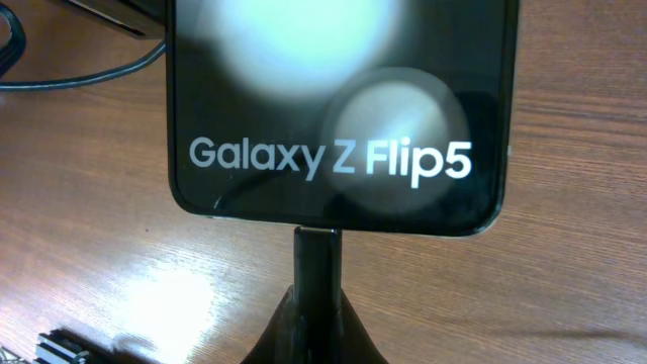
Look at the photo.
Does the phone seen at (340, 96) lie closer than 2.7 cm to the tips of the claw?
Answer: no
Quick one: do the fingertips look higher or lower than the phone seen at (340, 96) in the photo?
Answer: lower
